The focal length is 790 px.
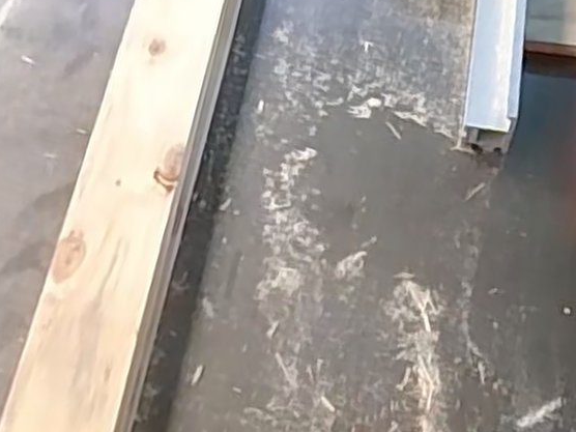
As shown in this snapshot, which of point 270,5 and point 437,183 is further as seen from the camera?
point 270,5

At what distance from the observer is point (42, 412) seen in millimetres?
687

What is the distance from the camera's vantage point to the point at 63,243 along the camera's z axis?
0.733 meters

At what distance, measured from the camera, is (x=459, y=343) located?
71.2cm

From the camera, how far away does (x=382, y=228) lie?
75.9 cm

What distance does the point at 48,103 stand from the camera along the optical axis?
0.828 meters

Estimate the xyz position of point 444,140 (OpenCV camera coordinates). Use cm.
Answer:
(15.9, -7.6, 78.0)

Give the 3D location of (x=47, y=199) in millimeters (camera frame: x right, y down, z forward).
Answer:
(-220, -19, 795)

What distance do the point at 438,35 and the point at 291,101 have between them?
0.576ft

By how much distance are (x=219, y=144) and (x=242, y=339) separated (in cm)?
19.5

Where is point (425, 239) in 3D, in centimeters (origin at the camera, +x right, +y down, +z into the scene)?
(13.2, 2.3, 74.9)

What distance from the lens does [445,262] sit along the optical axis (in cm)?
73.8

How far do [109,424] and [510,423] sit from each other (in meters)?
0.328

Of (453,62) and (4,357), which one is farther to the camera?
(453,62)

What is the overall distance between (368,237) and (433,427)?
0.595ft

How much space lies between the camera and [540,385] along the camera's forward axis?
2.262 ft

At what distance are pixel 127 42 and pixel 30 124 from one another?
0.122 m

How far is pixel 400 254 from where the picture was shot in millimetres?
746

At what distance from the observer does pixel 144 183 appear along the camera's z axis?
75.1cm

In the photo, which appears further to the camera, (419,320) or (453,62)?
(453,62)

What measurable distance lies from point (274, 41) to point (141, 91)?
0.151 m
